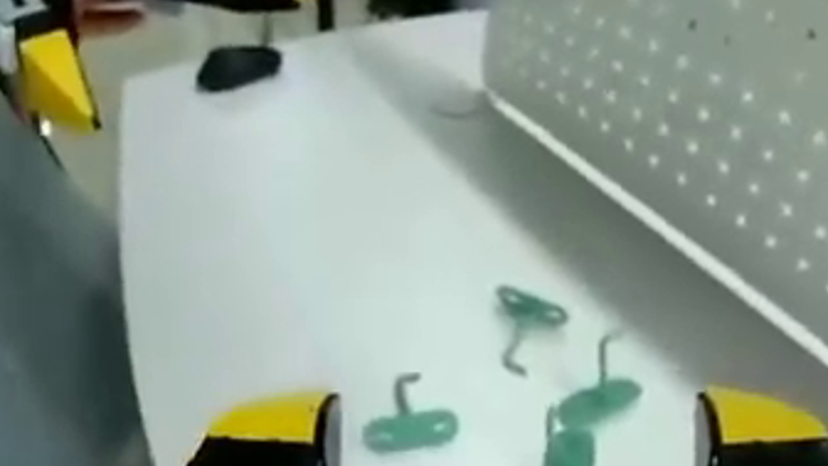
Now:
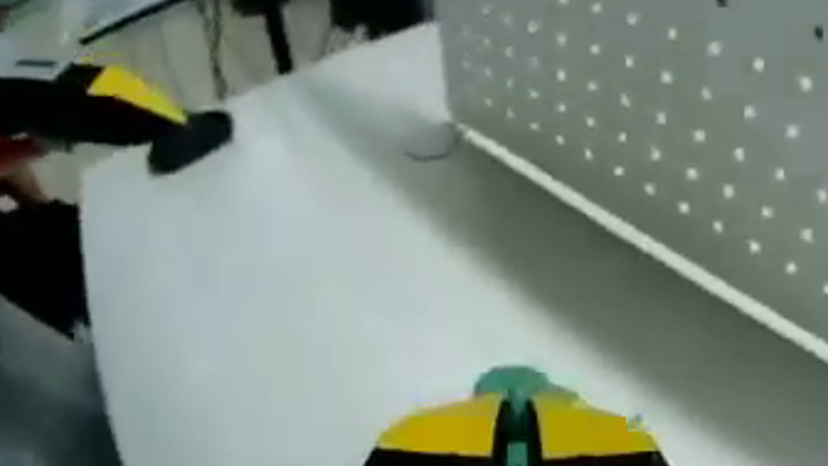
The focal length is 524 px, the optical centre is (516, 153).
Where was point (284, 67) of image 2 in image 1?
[326, 26]
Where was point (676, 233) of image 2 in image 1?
[677, 214]
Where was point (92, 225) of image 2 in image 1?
[130, 129]
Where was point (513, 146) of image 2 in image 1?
[536, 116]
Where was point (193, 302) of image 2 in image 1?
[224, 205]
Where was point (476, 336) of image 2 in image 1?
[490, 279]
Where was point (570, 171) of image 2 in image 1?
[590, 150]
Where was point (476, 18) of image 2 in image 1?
out of view
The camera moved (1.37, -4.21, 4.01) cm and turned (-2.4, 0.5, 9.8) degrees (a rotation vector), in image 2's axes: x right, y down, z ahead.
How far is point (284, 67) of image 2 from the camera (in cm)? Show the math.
In image 1: (326, 26)
Lens distortion: too large to triangulate
Depth by eye: about 90.7 cm
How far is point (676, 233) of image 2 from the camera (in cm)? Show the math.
In image 1: (677, 214)
Lens distortion: small
With the camera's turn undone = (677, 214) rotated by (2.4, -0.5, -9.8) degrees = (678, 164)
Disparity in y = 164 - 233 = -69 px
Pixels from centre = 164 - 153 = 11 px
Depth = (focal length * move down - pixels from centre * move ahead) / disparity = (524 * (-4.21) - 11 * 4.01) / (-69) = (-2206.04 - 44.11) / (-69) = -2250.15 / (-69) = 32.6 cm
